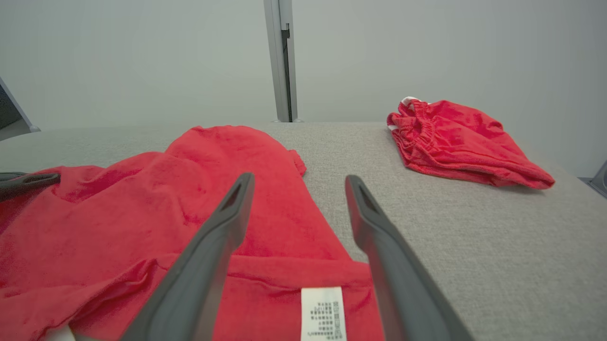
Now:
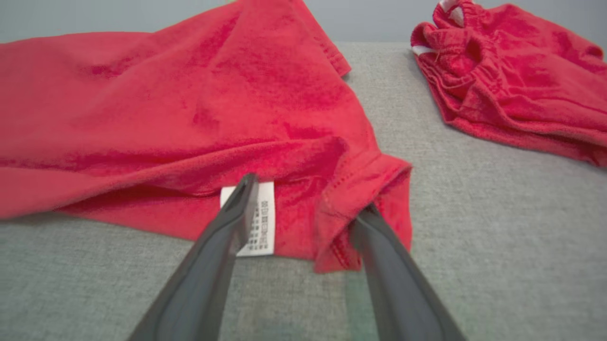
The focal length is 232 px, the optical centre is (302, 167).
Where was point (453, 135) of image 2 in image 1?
[410, 172]
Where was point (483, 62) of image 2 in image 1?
[421, 134]
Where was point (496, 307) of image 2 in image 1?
[427, 244]
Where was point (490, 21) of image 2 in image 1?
[431, 111]
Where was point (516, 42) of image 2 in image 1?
[447, 121]
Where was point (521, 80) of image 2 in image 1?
[448, 142]
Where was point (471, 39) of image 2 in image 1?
[417, 122]
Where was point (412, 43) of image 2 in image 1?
[388, 124]
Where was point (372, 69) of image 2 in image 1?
[364, 139]
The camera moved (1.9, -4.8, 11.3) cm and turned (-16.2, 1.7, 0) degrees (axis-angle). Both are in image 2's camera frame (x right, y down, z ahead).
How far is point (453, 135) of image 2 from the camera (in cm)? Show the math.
In image 1: (410, 172)
Lens distortion: small
Without the rotation = (410, 172) rotated by (16.2, -1.7, 0) degrees = (405, 105)
Shift in x = 405 - 453 = -48 px
Pixels from centre = 405 - 302 = 103 px
Depth = (focal length * move right - pixels from centre * move ahead) / shift = (232 * 1.9 - 103 * 11.3) / (-48) = (440.8 - 1163.9) / (-48) = -723.1 / (-48) = 15.1 cm
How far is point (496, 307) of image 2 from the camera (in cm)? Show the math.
In image 1: (427, 244)
Lens distortion: too large to triangulate
Depth by eye ≈ 8.9 cm
